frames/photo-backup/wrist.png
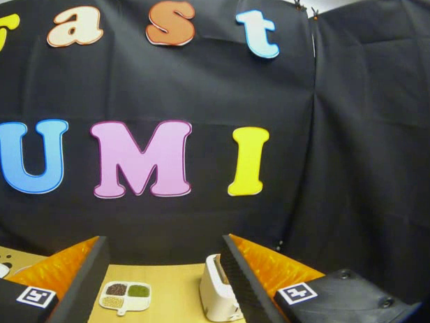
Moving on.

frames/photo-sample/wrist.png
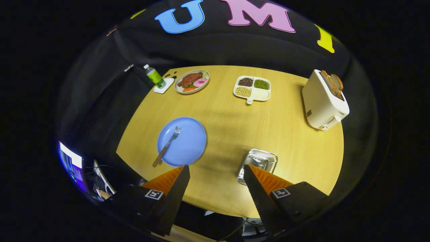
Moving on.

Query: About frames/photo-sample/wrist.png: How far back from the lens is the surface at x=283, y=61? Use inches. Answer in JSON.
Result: {"value_in": 18.0}
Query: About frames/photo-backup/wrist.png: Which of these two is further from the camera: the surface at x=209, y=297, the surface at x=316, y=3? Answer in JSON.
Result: {"value": "surface at x=316, y=3"}
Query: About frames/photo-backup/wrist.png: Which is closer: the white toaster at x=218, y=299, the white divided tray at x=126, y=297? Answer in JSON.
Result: {"value": "white toaster"}
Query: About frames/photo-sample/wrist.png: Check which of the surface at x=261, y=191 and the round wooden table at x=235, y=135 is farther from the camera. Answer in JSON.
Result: {"value": "round wooden table at x=235, y=135"}
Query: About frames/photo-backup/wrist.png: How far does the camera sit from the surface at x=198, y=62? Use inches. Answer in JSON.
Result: {"value_in": 32.4}
